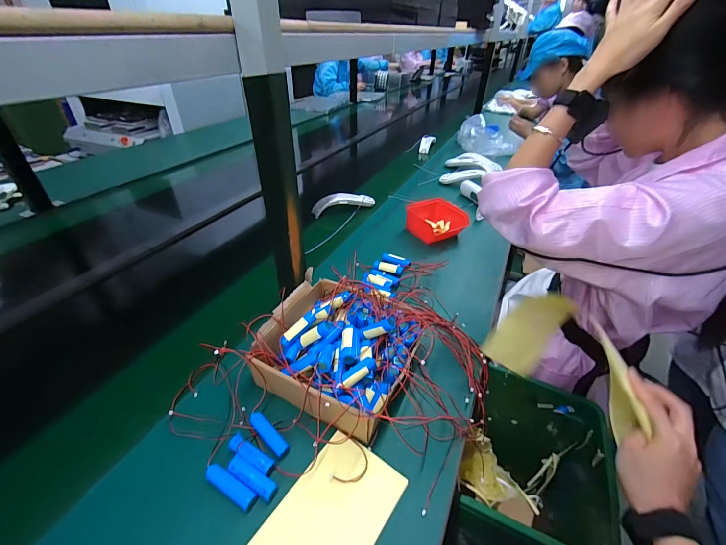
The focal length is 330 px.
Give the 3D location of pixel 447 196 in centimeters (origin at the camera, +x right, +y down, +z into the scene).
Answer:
(28.4, -25.5, 109.8)

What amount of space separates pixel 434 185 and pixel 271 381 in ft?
3.081

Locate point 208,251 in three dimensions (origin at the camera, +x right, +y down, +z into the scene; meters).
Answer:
(-0.863, -0.119, 1.821)

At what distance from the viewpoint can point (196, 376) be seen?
1.686 feet

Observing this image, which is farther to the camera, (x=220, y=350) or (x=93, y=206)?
(x=93, y=206)

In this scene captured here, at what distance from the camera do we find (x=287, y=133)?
0.473m

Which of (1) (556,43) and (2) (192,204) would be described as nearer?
(1) (556,43)

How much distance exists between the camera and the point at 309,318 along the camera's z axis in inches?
20.88

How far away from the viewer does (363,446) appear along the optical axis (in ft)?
1.416

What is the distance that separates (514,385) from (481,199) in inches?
18.95

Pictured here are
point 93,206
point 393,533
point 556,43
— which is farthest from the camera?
point 556,43

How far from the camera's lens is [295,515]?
1.209ft

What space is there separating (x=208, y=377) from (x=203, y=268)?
4.973 ft

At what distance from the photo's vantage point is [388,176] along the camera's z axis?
1245 mm

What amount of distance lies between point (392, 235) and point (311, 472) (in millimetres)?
619

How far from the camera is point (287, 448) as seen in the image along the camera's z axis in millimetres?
424

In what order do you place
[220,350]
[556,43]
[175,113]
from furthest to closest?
[175,113], [556,43], [220,350]

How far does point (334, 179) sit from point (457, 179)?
1712mm

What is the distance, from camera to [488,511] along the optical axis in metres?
0.523

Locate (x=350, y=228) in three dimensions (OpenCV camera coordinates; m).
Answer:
(-0.036, -0.122, 0.908)

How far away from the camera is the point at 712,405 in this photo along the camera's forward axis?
767mm

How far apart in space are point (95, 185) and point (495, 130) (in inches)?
72.02

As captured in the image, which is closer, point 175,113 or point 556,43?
point 556,43
